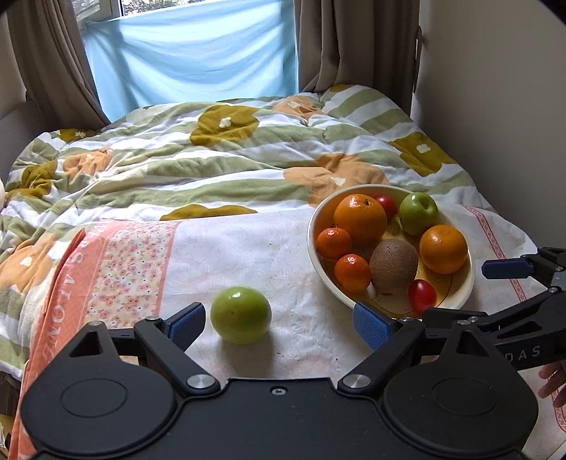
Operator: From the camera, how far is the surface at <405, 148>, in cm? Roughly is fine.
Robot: 79
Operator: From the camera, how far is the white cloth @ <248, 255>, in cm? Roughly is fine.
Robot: 31
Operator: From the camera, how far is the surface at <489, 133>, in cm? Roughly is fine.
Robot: 68
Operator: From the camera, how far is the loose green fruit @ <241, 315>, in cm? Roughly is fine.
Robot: 21
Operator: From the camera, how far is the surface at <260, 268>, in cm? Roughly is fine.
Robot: 29
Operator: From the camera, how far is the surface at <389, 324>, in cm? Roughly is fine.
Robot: 10
